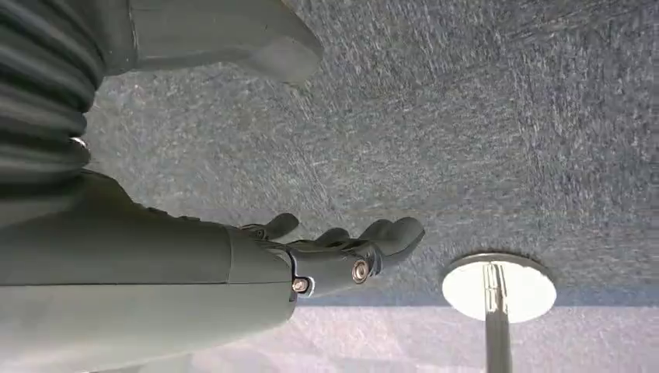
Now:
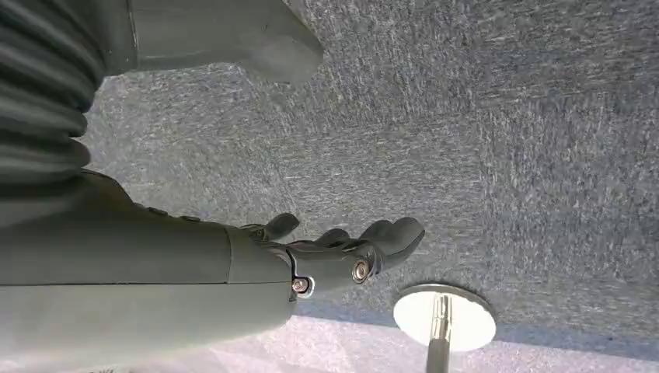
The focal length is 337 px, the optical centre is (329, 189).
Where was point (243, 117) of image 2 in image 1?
[261, 108]
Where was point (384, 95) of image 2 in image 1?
[404, 57]
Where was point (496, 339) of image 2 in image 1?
[558, 304]
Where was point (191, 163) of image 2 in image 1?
[216, 165]
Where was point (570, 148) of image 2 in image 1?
[621, 78]
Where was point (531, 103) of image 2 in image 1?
[570, 35]
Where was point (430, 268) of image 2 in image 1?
[475, 237]
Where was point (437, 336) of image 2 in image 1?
[492, 308]
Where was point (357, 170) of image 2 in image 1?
[385, 144]
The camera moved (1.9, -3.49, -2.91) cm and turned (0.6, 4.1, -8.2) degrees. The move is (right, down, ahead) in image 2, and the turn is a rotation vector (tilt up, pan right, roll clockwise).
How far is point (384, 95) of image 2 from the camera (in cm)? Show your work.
In image 1: (404, 57)
Lens distortion: small
Corrected for the turn = (404, 57) rotated by (-0.6, -4.1, 8.2) degrees = (396, 73)
Parallax in y = 73 - 95 = -22 px
Pixels from centre = 73 - 189 = -116 px
Depth = (focal length * move down - pixels from centre * move ahead) / parallax = (337 * (-3.49) - (-116) * (-2.91)) / (-22) = (-1176.13 - 337.56) / (-22) = -1513.69 / (-22) = 68.8 cm
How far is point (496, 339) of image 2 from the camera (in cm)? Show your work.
In image 1: (558, 304)
Lens distortion: small
Corrected for the turn = (558, 304) rotated by (-0.6, -4.1, 8.2) degrees = (507, 332)
Parallax in x = 507 - 496 = 11 px
Pixels from centre = 507 - 329 = 178 px
Depth = (focal length * move right - pixels from centre * move ahead) / parallax = (337 * 1.9 - 178 * (-2.91)) / 11 = (640.3 - (-517.98)) / 11 = 1158.28 / 11 = 105.3 cm
